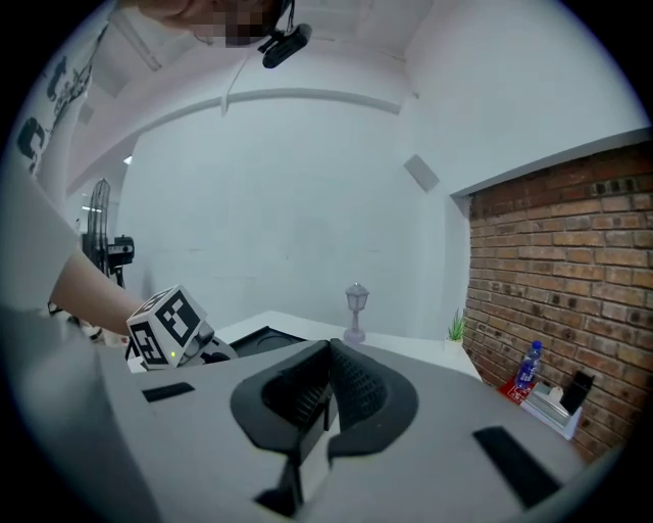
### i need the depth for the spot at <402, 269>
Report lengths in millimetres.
~963 mm

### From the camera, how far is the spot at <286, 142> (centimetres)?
~84.9 cm

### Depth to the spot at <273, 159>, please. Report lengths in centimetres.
~84.7 cm

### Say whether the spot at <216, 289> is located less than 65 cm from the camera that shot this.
no

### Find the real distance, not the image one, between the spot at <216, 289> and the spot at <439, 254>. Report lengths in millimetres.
~1432 mm

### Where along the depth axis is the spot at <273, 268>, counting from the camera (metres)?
~0.877 m

